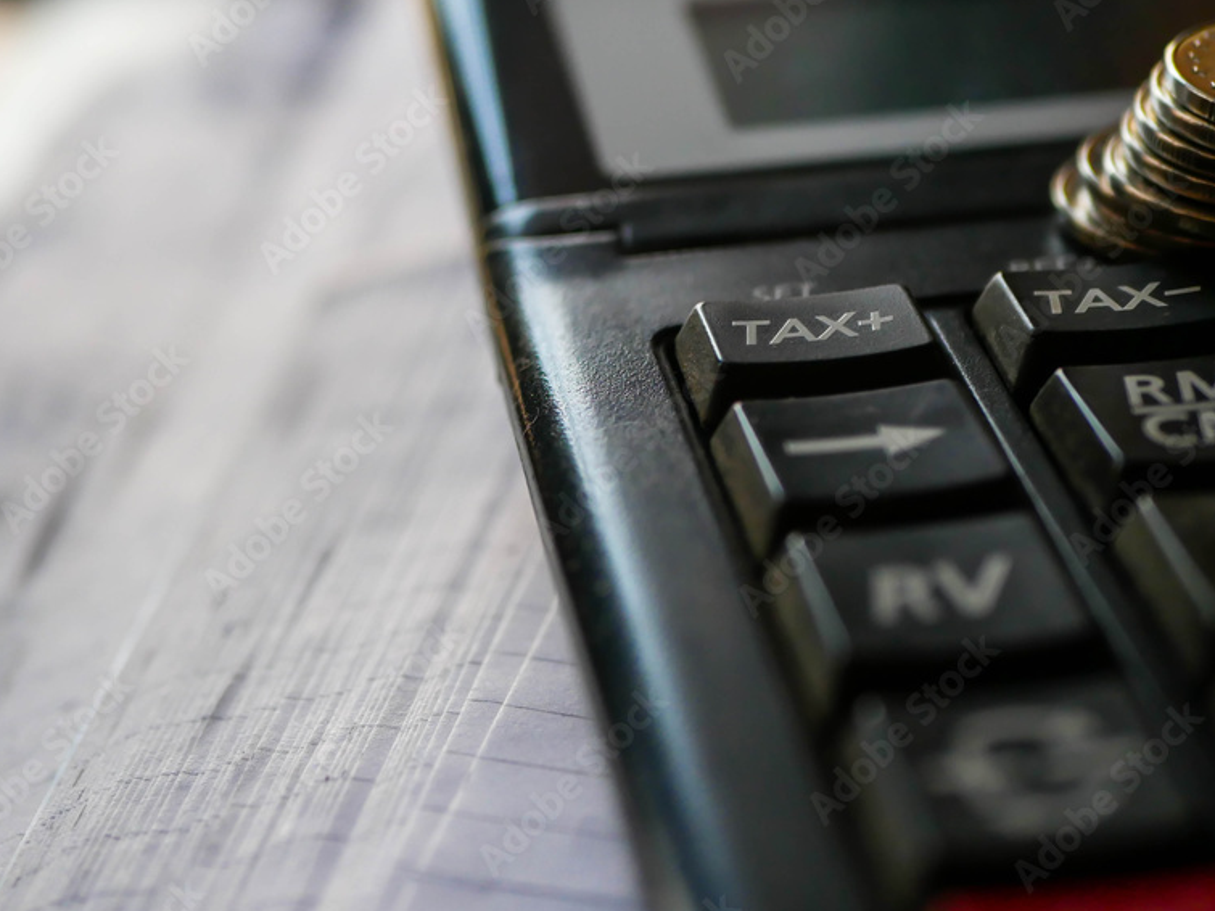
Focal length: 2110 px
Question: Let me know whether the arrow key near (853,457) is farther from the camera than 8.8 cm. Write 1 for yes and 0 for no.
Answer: 1

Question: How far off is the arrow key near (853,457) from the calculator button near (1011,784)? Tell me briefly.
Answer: Approximately 2.2 cm.

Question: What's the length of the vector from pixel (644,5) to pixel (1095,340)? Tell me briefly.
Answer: Just about 6.0 cm.

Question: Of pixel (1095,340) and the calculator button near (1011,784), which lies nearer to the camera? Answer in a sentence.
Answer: The calculator button near (1011,784) is closer to the camera.

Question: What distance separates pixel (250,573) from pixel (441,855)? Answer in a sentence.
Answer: The distance is about 4.0 cm.

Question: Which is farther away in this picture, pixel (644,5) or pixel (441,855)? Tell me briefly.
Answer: Pixel (644,5).

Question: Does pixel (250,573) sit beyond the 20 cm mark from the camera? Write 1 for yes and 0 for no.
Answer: 0

